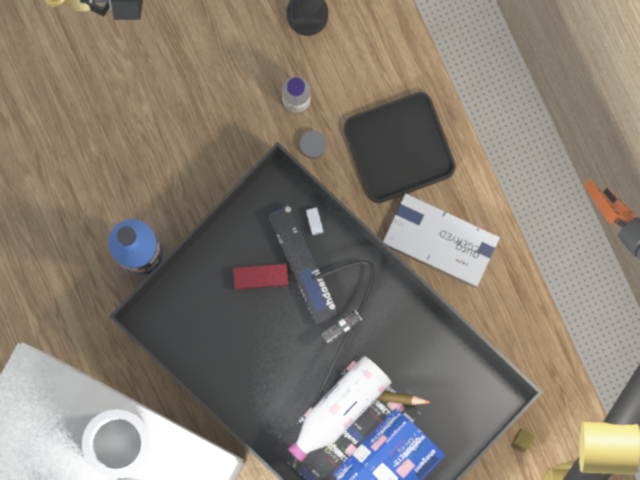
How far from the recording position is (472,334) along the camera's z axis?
160.29 inches

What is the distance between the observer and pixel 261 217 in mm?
4144

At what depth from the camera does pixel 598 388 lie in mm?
4967

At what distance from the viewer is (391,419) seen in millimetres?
4050

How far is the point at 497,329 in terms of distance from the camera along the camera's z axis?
13.546 ft

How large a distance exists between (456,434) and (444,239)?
1.077 feet

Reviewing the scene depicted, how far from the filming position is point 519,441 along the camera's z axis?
4081 mm

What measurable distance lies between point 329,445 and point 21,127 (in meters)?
0.75

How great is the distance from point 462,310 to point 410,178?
24.1 cm

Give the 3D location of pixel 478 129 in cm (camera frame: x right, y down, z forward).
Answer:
(32.5, -22.7, 501.7)

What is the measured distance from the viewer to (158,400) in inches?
162.09

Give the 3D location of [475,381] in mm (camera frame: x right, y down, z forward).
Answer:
(262, 238, 4118)

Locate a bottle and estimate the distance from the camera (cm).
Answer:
[135, 247], 390.4 cm

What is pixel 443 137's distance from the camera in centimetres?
413.9

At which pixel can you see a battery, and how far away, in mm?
[341, 326], 4047 mm

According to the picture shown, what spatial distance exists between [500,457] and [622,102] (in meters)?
0.64
